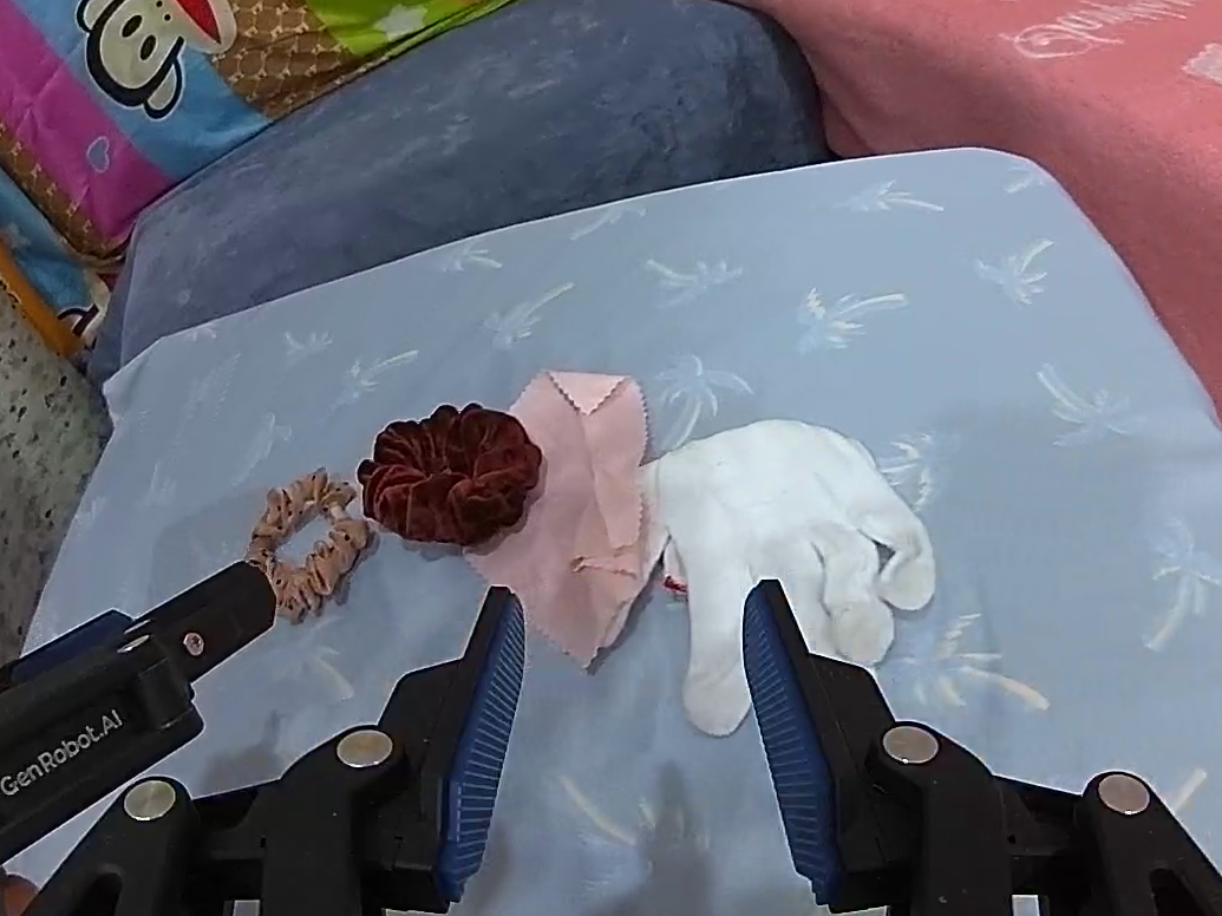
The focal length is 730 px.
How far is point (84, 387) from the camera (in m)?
0.738
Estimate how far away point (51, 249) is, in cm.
69.3
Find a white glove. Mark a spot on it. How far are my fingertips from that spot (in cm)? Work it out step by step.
Where the fingertips would meet: pixel (638, 636), depth: about 12.9 cm
White glove: pixel (781, 499), depth: about 25.7 cm
Forward = object depth - fingertip depth = 25.7 - 12.9 = 12.8 cm
Right of the fingertips: about 5.2 cm
Down from the fingertips: about -1.3 cm
Distance = sqrt(forward^2 + right^2 + down^2) = sqrt(12.8^2 + 5.2^2 + (-1.3)^2) = 13.9 cm
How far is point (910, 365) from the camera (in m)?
0.296
